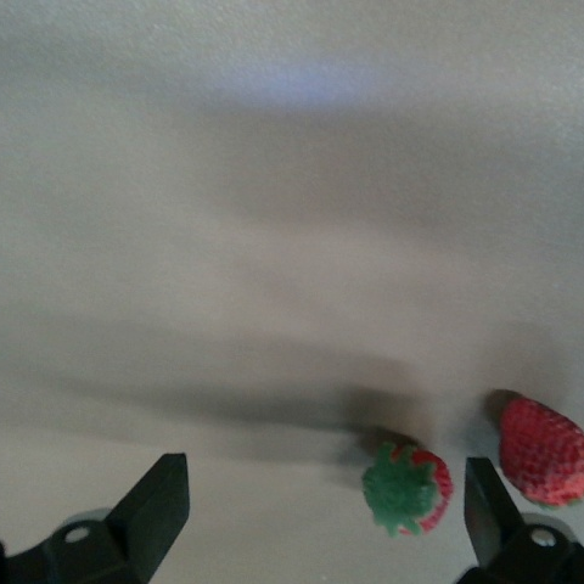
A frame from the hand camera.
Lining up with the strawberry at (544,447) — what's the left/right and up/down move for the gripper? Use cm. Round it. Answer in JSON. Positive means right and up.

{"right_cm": 7, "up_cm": 1}

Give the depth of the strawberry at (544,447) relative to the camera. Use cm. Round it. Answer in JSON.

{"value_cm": 15}

